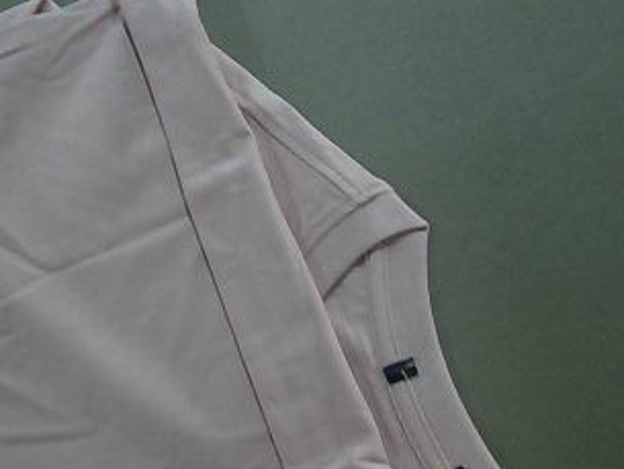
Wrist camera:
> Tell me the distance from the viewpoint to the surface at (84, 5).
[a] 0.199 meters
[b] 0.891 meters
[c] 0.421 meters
c
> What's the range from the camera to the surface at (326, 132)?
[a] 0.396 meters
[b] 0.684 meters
a
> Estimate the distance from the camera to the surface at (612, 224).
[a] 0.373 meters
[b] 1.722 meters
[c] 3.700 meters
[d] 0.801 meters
a
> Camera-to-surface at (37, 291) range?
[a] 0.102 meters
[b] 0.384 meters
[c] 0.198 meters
b
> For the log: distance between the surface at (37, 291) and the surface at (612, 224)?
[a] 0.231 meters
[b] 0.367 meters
a
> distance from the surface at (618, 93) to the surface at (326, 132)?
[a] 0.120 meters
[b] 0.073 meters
a
